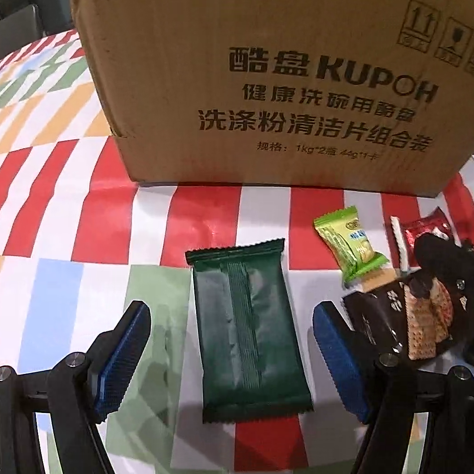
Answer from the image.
Assuming the axes x right, y forward, z up, what is the location of the dark green packet in mm relative to the camera?
=> (10, 118, -67)
